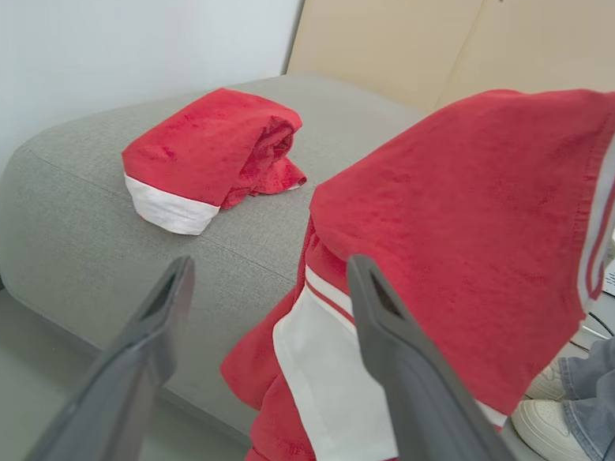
Report the depth value at point [548, 232].
[A] 31.5 cm
[B] 49.5 cm
[C] 20.1 cm
Answer: C
what depth is point [207, 372] at
[A] 91.9 cm
[B] 44.4 cm
Answer: B
Which one is farther, camera-wise: point [578, 391] or point [172, 220]?
[A] point [578, 391]
[B] point [172, 220]
Answer: A
Point [362, 427] or point [286, 67], which one's closer?
[A] point [362, 427]
[B] point [286, 67]
Answer: A
Is point [114, 59] at less than 100 cm from the camera?
[A] No
[B] Yes
Answer: B
Point [207, 372] is how far from point [548, 232]?
[A] 38.2 cm
[B] 67.8 cm
Answer: A
